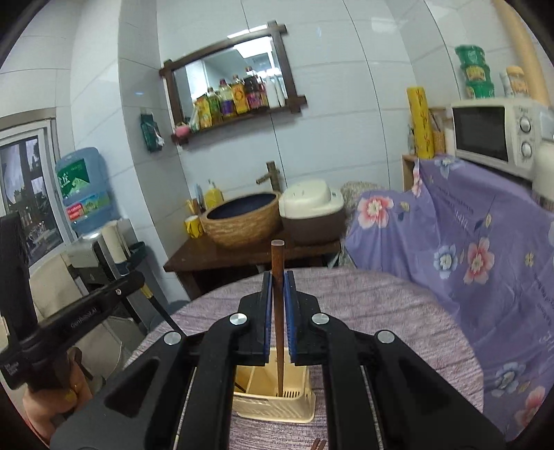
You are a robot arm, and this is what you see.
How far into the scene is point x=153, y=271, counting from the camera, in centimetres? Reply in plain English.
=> From the lens, point x=153, y=271 is about 98.3 cm away.
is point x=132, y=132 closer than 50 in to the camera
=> yes
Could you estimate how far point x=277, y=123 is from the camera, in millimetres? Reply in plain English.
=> In camera coordinates, point x=277, y=123 has a depth of 1030 mm.
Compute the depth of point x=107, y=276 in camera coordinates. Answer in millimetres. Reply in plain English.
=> Measured from the camera, point x=107, y=276 is 680 mm away.
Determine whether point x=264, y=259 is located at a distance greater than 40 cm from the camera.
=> yes
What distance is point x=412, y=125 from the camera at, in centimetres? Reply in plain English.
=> Point x=412, y=125 has a depth from the camera of 93.7 cm.
